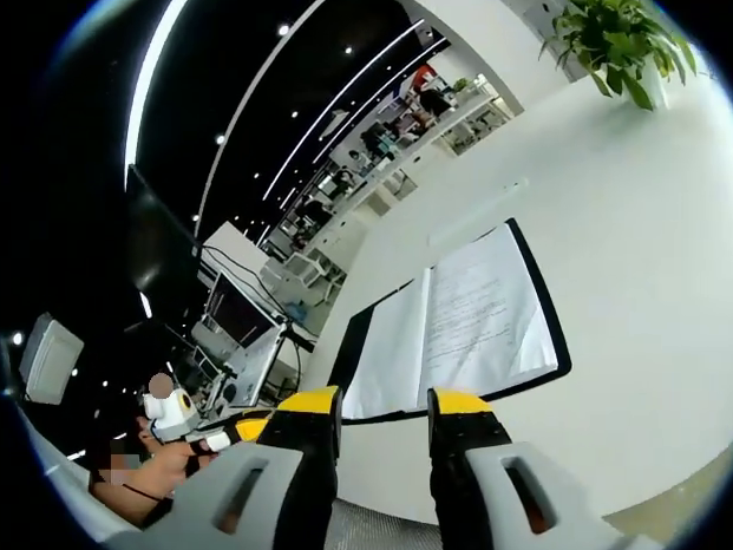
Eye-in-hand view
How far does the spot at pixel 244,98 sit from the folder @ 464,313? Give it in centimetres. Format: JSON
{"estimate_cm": 319.3}
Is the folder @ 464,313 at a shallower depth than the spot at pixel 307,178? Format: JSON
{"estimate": true}
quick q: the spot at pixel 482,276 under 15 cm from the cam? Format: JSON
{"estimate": false}
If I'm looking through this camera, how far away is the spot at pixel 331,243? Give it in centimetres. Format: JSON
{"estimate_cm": 304.1}
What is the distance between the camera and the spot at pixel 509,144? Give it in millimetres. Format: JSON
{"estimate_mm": 634}
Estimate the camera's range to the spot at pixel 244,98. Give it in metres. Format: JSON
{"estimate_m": 2.116}
